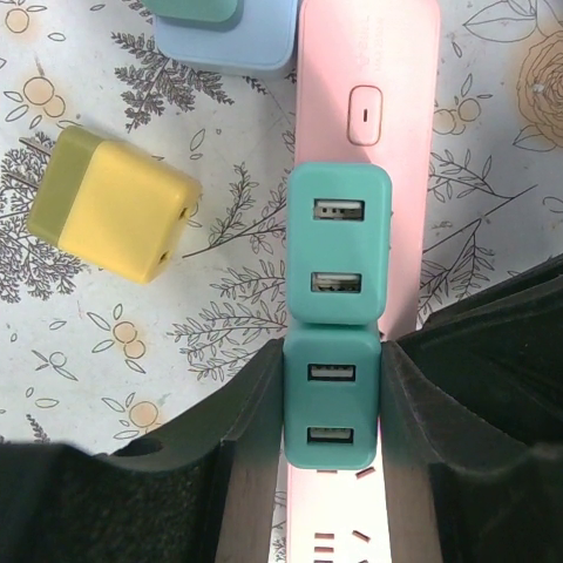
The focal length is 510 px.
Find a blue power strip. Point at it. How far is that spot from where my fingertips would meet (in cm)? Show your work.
Where the fingertips would meet: at (334, 350), depth ≈ 14.9 cm
Blue power strip: at (337, 190), depth ≈ 12.0 cm
Ahead = object depth − fingertip depth = 12.0 − 14.9 = -2.9 cm
Right of the fingertips ≈ 0.1 cm
Down from the fingertips ≈ -4.2 cm
Distance = √(ahead² + right² + down²) = √((-2.9)² + 0.1² + (-4.2)²) = 5.1 cm
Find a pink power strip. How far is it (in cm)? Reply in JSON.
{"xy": [368, 40], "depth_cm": 15.5}
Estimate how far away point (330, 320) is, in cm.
12.7
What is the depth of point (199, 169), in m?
0.191
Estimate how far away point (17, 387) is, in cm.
21.0
